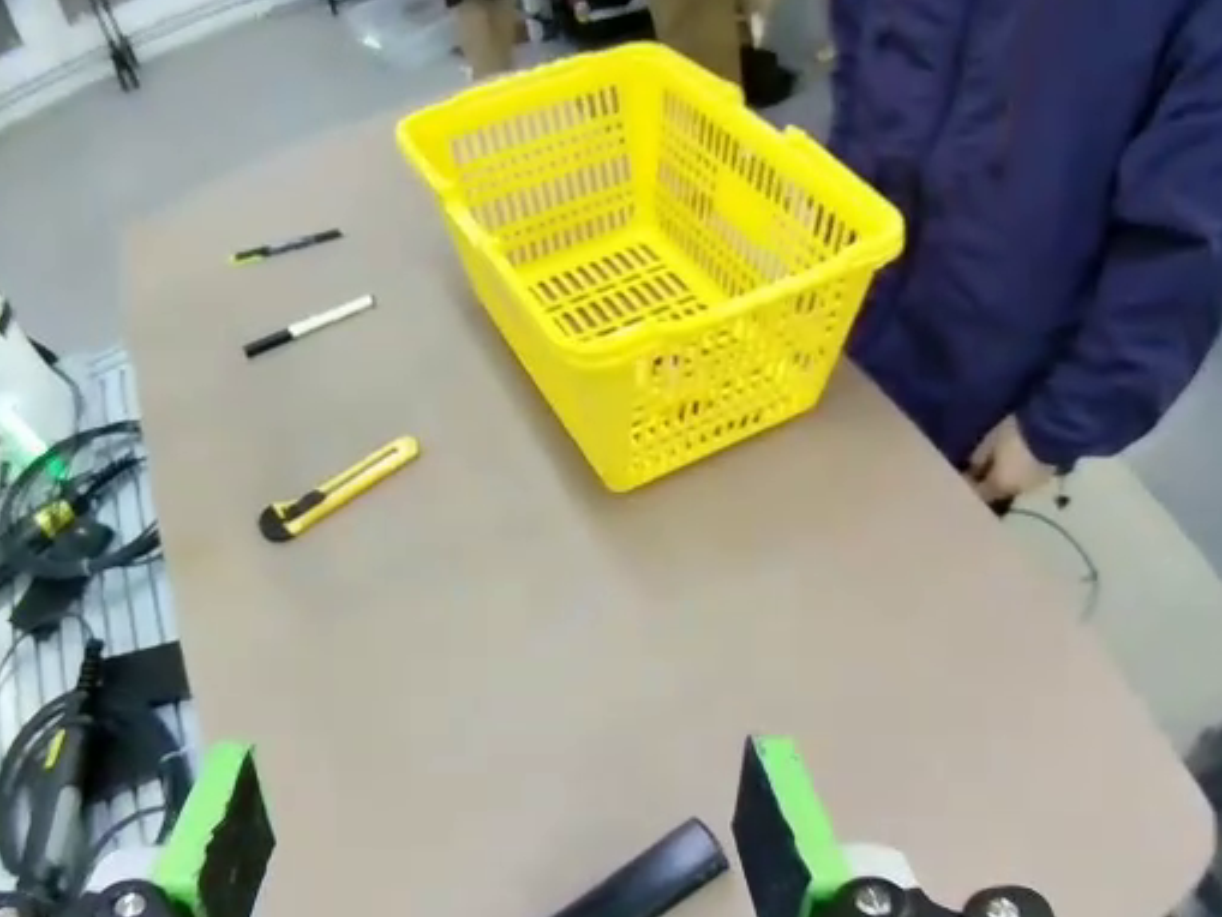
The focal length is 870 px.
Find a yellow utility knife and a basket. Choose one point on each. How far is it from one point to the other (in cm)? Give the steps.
Yellow utility knife: pixel (286, 519), depth: about 68.0 cm
Basket: pixel (671, 255), depth: about 79.8 cm
Gap across the image: about 41.6 cm
Depth gap = 79.8 - 68.0 = 11.8 cm
Total distance = sqrt(gap across the image^2 + depth gap^2) = sqrt(41.6^2 + 11.8^2) = 43.2 cm
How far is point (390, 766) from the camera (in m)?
0.552
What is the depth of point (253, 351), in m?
0.824
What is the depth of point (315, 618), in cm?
63.3
